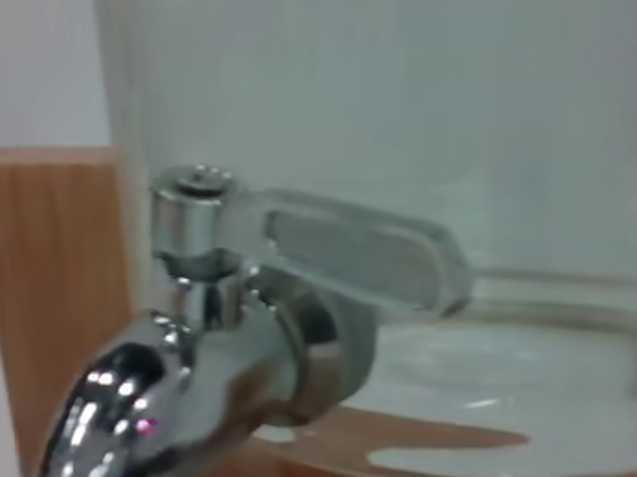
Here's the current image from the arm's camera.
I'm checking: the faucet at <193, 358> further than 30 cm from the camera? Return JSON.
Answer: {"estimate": false}
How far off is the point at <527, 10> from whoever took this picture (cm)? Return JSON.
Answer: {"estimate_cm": 21.5}
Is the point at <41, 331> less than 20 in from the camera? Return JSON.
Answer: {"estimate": true}
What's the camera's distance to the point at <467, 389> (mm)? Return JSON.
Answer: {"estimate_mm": 225}
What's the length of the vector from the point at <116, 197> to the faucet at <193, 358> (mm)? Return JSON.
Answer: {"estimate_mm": 93}
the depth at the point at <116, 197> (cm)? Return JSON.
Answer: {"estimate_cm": 25.3}
